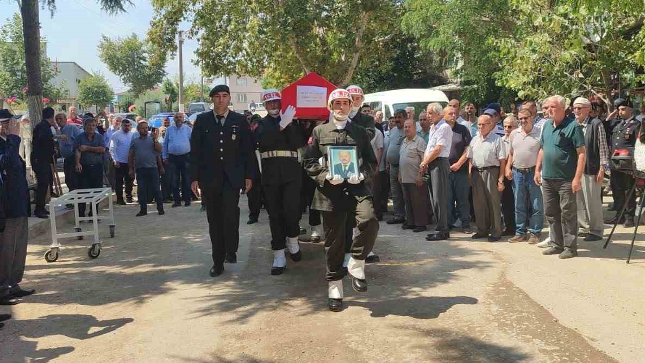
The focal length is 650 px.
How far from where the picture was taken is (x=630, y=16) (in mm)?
10559

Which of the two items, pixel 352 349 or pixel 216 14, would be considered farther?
pixel 216 14

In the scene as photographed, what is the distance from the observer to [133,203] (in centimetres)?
1469

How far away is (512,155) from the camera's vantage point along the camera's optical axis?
8.76 m

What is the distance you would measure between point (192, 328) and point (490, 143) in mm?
5070

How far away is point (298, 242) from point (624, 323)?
4.02 meters

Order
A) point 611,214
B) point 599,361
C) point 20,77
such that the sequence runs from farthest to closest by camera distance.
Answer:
1. point 20,77
2. point 611,214
3. point 599,361

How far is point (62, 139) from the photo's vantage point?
40.9ft

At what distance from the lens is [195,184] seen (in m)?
7.79

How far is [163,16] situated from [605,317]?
28770 mm

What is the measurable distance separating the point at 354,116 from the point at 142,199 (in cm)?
590

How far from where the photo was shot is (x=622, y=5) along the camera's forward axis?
26.5 feet

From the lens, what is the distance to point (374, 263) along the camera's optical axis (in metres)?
7.67

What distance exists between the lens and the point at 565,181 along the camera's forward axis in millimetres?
7712

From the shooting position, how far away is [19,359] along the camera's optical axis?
5015 millimetres

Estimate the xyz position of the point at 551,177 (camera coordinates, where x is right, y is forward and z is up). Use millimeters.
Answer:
(2758, 7761, 48)

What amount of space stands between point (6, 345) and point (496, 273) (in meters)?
4.71

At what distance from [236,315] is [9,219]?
8.06ft

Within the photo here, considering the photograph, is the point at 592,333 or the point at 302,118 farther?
the point at 302,118

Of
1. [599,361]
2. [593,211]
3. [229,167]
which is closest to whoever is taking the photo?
[599,361]

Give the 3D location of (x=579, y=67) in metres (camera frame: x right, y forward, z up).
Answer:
(5.96, 14.81, 2.64)

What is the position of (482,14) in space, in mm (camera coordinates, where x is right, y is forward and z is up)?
(5282, 21203, 5506)

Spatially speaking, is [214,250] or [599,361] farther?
[214,250]
